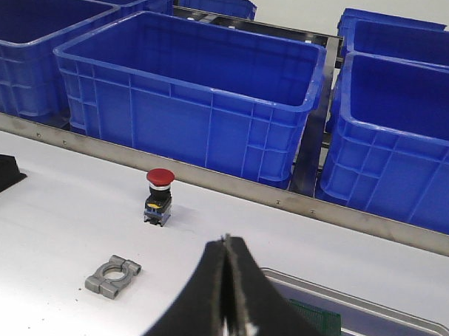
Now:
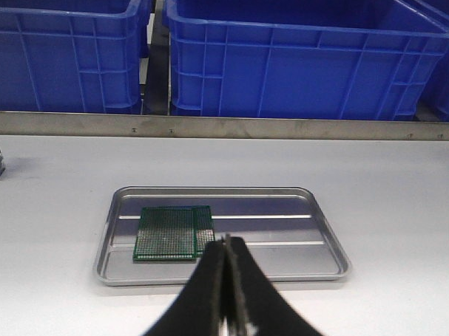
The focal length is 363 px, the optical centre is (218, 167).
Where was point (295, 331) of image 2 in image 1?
on the gripper
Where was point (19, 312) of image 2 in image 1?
out of view
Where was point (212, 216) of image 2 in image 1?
[341, 328]
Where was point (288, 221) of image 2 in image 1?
out of view
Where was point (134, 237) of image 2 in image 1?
hidden
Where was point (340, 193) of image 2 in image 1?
out of view
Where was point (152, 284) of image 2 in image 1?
out of view
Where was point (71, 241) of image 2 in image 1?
hidden
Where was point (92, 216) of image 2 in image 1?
hidden
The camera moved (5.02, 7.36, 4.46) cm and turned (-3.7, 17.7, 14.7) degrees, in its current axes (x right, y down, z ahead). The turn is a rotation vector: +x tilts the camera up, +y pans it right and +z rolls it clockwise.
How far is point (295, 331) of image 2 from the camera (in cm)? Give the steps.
Same point in image 1: it moves with the camera, so can't triangulate
Depth ≈ 6.7 cm
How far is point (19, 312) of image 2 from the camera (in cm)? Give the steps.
Same point in image 1: out of view, so can't triangulate
Depth ≈ 28.9 cm
